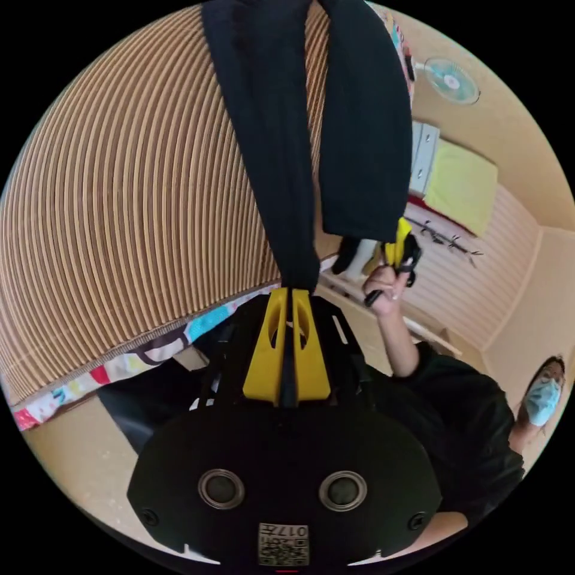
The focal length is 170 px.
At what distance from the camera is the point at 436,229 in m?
1.66

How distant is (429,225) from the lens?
5.564ft

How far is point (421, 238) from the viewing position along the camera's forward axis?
6.139 feet
